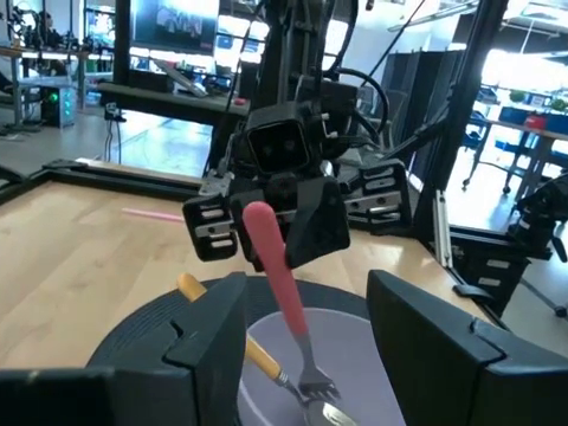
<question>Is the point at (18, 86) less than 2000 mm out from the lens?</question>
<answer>no</answer>
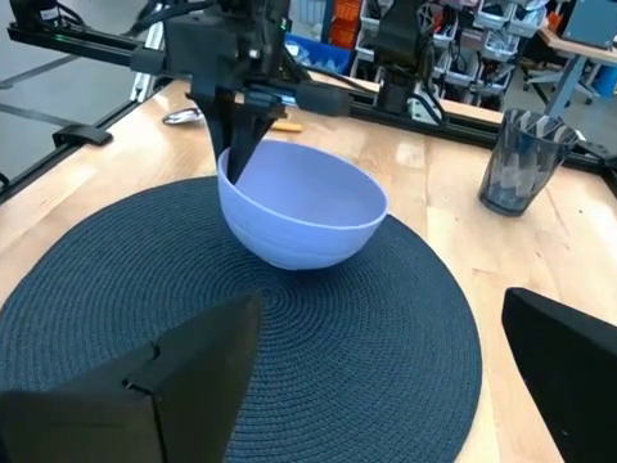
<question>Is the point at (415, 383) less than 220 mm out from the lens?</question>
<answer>no</answer>
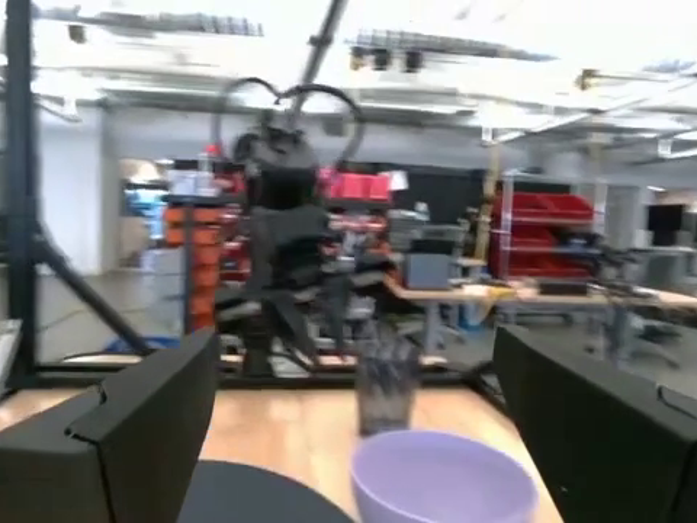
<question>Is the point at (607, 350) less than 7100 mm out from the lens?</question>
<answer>yes</answer>
